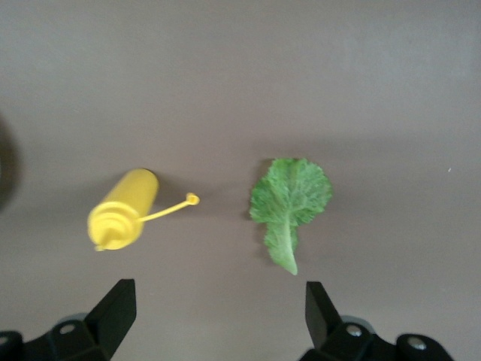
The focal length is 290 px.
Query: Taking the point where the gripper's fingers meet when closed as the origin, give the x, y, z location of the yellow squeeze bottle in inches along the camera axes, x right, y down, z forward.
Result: (-4.1, -0.9, 3.9)
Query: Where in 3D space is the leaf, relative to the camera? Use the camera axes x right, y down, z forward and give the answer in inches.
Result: (3.0, 0.5, 16.4)
